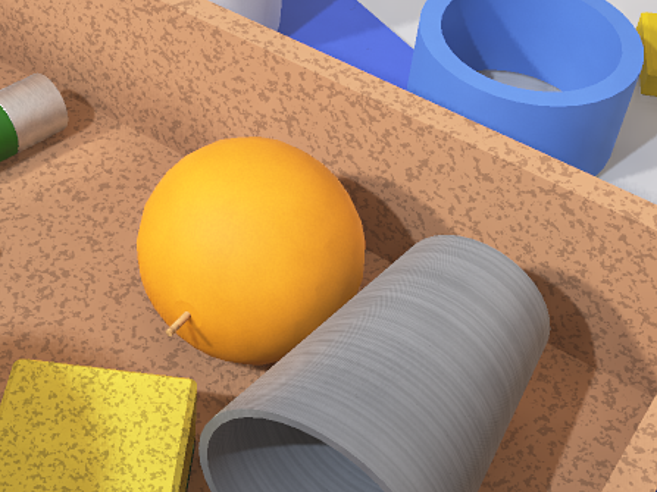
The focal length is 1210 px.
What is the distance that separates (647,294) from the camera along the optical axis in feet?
1.352

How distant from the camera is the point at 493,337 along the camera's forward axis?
365 millimetres

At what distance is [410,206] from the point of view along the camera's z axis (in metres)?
0.448

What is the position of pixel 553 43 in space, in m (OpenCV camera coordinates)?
(0.102, -0.092, 0.553)

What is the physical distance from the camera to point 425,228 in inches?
17.76

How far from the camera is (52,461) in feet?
1.157

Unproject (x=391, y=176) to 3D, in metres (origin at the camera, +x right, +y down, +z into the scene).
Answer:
(0.023, -0.025, 0.445)

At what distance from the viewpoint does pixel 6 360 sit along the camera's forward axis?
1.380 ft

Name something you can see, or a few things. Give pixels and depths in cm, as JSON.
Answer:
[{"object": "cup", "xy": [394, 413], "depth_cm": 32.9}]

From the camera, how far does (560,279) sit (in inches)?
16.91

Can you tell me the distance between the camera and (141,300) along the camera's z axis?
0.446m
